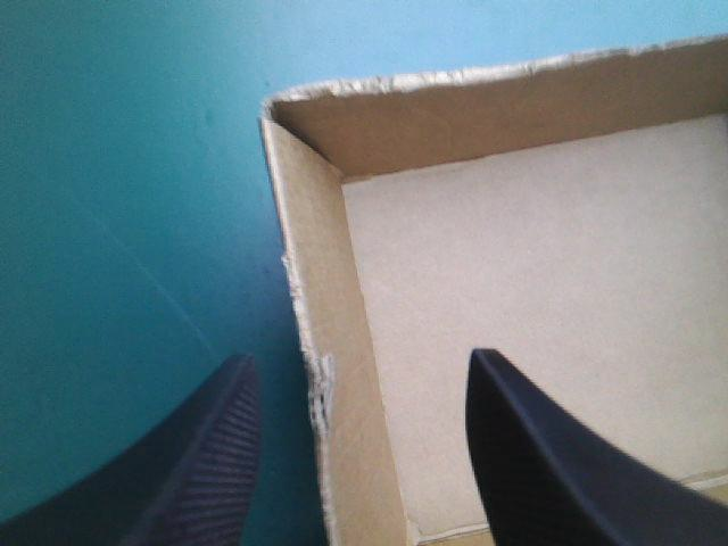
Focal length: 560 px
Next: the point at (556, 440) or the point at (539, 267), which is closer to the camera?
point at (556, 440)
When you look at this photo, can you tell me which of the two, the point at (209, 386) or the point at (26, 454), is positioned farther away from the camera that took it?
point at (26, 454)
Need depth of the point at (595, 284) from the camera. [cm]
28.1
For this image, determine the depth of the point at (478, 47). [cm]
28.9
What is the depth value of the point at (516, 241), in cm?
28.2
